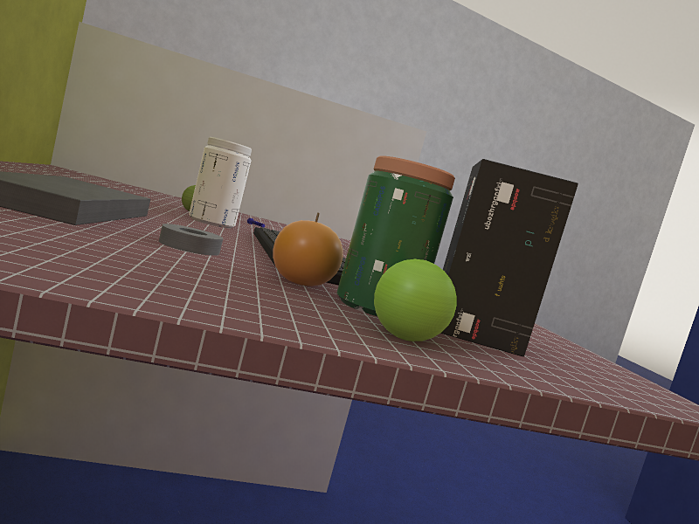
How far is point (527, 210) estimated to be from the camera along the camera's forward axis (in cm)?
46.1

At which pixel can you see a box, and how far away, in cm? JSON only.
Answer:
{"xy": [504, 252], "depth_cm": 46.6}

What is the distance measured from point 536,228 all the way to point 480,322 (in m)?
0.100

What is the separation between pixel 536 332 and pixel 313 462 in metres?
1.091

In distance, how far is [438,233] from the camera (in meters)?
0.481

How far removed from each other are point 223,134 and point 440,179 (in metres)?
1.004

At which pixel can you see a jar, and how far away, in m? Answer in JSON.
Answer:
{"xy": [394, 225], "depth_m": 0.463}

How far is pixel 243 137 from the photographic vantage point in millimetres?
1353

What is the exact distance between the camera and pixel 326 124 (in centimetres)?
139.0

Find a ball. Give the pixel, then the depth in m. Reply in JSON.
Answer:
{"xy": [415, 299], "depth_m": 0.380}

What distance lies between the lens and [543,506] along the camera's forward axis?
185.1 centimetres

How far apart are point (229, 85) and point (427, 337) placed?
112.9cm

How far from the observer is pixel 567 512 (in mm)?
1854

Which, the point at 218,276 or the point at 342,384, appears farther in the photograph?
the point at 218,276

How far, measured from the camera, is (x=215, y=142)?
864 mm

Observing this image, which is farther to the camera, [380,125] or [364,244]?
[380,125]

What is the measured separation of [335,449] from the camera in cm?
155.0

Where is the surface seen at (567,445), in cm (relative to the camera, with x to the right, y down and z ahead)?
(109.3, 92.2, 253.6)

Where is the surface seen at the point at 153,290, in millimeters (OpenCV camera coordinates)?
(-139, 20, 359)

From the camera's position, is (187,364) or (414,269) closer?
(187,364)
